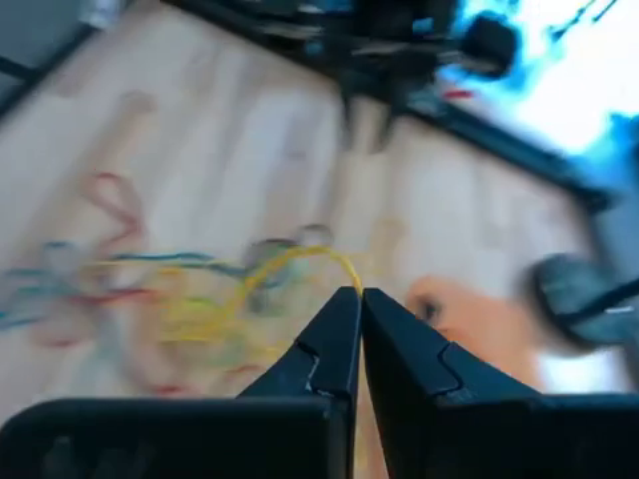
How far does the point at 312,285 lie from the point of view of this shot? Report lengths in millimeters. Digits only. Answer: 408
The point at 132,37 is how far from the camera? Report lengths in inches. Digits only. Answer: 20.1
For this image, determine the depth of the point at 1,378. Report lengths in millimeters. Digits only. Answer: 275
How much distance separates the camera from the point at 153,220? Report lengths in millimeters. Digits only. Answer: 381
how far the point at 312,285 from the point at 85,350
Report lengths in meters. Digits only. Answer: 0.191
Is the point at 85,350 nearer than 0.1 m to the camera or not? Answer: no
